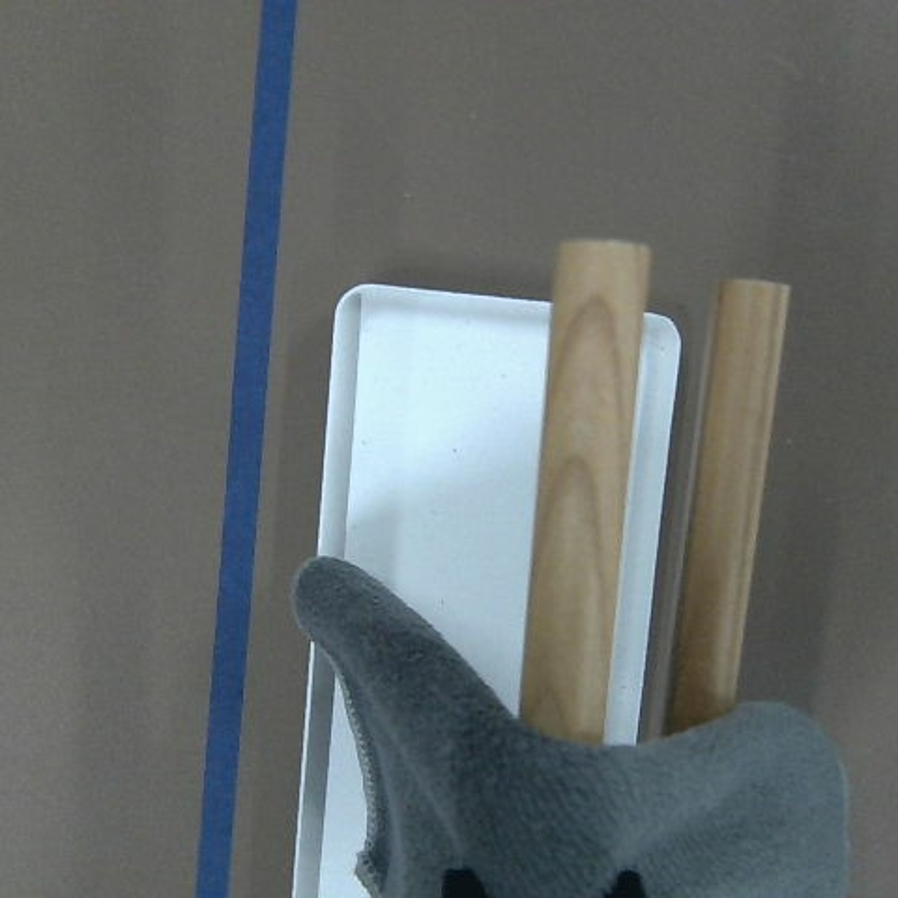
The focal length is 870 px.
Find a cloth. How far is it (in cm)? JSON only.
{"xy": [592, 803], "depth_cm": 12.5}
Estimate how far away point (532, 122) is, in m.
0.261
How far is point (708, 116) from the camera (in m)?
0.268
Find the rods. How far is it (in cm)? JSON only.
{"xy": [588, 485], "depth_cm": 15.7}
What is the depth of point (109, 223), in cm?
24.9
